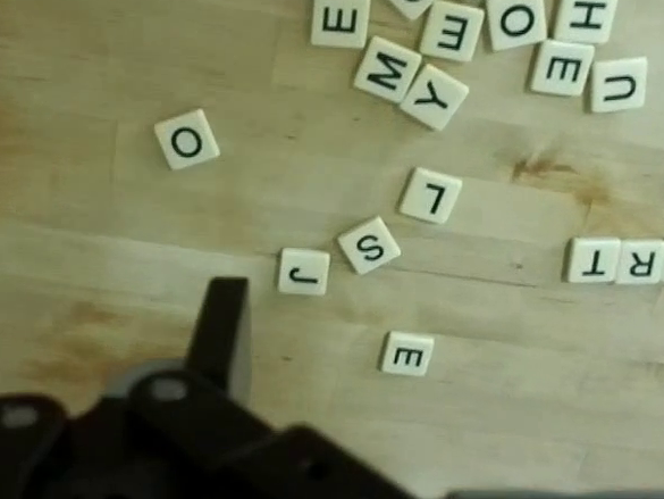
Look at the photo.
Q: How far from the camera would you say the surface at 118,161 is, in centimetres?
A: 30.2 centimetres
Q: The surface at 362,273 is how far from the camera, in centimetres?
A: 32.7 centimetres
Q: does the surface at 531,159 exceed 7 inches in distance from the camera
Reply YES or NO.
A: YES
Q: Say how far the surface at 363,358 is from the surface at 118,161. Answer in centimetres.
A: 12.9 centimetres
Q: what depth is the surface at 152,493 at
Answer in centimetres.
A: 11.5 centimetres
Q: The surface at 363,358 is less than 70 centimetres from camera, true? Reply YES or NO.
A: YES
